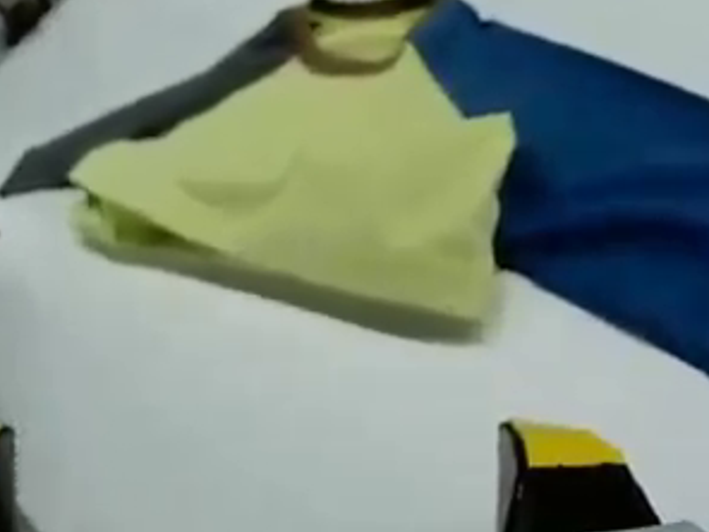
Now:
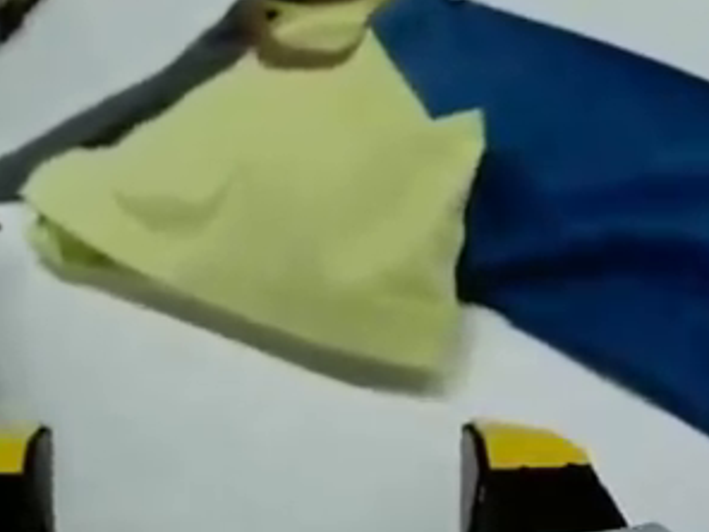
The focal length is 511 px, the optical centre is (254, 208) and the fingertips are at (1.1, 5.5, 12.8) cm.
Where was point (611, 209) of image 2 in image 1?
[624, 196]
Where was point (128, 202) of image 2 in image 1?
[190, 185]
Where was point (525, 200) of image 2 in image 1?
[548, 186]
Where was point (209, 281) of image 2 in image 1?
[272, 252]
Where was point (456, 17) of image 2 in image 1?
[486, 37]
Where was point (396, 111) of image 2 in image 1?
[434, 112]
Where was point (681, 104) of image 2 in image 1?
[683, 115]
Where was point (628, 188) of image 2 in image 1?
[637, 178]
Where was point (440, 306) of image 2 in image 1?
[482, 270]
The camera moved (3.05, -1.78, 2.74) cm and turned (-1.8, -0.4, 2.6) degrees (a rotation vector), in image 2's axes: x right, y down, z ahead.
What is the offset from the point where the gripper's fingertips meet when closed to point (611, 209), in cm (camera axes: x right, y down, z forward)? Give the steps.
Match in image 1: (624, 196)
Lens distortion: too large to triangulate
Estimated depth ≈ 14.0 cm
Right of the camera ≈ 12.0 cm
Down from the camera ≈ 0.0 cm
From the fingertips = (right, down, depth) − fingertips = (12.0, 0.0, 14.0) − (1.1, 5.5, 12.8) = (10.9, -5.5, 1.2) cm
Between the fingers? no
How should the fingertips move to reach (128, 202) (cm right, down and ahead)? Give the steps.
Match in image 1: (190, 185)
Lens distortion: small
With the camera's turn undone = (190, 185) rotated by (1.8, 0.4, -2.6) degrees = (192, 172)
Parallax in x = 192 − 128 = 64 px
Pixels from centre = 192 − 254 = -62 px
Depth = (focal length × move right − pixels from centre × move ahead) ÷ parallax = (511 × 3.05 − (-62) × 2.74) ÷ 64 = (1558.55 − (-169.88)) ÷ 64 = 1728.43 ÷ 64 = 27.0 cm
Right of the camera = (x − centre x) × depth ÷ focal length = (128 − 254) × 27.0 ÷ 511 = -6.7 cm
Down from the camera = (y − centre y) × depth ÷ focal length = (202 − 208) × 27.0 ÷ 511 = -0.3 cm
From the fingertips = (right, down, depth) − fingertips = (-6.7, -0.3, 27.0) − (1.1, 5.5, 12.8) = (-7.8, -5.8, 14.2) cm
Between the fingers? no
